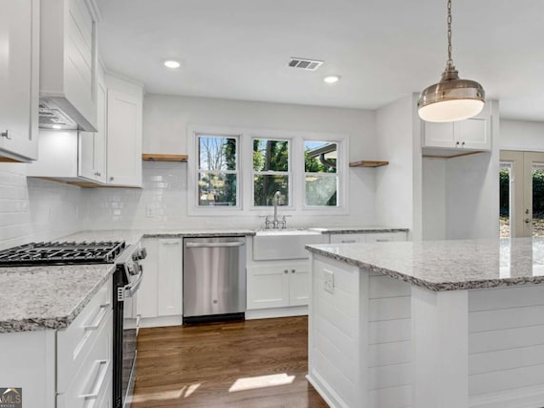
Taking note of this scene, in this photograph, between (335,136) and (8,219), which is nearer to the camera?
(8,219)

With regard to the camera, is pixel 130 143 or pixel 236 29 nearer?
pixel 236 29

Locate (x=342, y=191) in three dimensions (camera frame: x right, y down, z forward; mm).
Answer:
(951, -168, 4851)

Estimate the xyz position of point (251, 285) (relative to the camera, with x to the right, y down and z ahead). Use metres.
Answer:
(-0.21, 0.85, 3.75)

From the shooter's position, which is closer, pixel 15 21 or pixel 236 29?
pixel 15 21

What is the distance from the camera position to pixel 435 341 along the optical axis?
1324 millimetres

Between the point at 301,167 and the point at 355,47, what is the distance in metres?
1.90

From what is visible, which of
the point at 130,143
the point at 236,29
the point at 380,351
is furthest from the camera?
the point at 130,143

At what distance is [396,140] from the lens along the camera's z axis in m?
4.46

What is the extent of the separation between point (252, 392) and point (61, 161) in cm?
195

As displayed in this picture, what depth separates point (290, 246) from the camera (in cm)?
382

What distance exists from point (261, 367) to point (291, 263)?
1389 mm

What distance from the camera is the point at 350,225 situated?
477 cm

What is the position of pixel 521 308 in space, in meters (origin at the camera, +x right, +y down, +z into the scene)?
(1.33, 0.56, 1.94)

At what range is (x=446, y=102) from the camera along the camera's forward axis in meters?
2.05

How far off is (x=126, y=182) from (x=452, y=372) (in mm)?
3149

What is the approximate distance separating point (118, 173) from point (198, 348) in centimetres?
180

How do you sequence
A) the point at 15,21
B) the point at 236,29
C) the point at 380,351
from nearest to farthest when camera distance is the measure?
the point at 15,21 < the point at 380,351 < the point at 236,29

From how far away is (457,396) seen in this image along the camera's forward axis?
133 cm

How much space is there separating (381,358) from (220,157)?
316 cm

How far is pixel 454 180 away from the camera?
4952mm

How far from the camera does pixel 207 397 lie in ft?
7.25

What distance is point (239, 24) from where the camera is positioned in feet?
8.44
